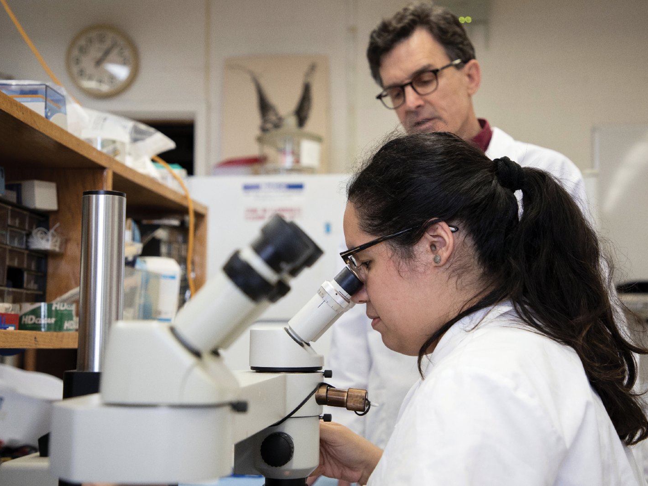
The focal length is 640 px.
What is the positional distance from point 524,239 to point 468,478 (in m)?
0.41

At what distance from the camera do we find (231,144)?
12.1 feet

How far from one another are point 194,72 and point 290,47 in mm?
587

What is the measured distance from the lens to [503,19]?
366 centimetres

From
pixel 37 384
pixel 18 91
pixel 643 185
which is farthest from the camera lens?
pixel 643 185

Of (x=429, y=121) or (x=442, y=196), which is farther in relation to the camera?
(x=429, y=121)

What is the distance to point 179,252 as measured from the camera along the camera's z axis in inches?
79.6

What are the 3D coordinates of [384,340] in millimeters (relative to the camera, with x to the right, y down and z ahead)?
(93, 151, 987)

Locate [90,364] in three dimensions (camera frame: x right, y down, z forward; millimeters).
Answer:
(-287, 149, 780)

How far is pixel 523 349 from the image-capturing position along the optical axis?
74 cm

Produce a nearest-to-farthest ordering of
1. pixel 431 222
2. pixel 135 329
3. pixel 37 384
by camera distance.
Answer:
pixel 135 329 < pixel 431 222 < pixel 37 384

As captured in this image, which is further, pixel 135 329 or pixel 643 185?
pixel 643 185

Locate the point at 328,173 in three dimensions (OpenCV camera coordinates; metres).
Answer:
(0.03, -0.40, 3.65)

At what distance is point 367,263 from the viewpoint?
96 centimetres

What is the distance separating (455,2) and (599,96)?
977mm

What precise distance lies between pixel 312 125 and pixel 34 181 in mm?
2502

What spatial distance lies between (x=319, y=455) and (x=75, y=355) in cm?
103

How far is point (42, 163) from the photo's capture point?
4.12 feet

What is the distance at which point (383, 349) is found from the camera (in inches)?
64.2

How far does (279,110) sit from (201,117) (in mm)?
470

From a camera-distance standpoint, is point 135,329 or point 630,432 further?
point 630,432

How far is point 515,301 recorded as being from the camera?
879 millimetres

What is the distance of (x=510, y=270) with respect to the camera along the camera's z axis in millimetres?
908
